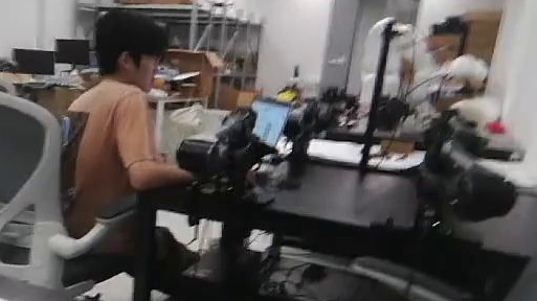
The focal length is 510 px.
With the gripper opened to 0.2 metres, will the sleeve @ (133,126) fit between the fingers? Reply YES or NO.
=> YES
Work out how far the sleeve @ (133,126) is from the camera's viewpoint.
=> Around 61.6 inches.
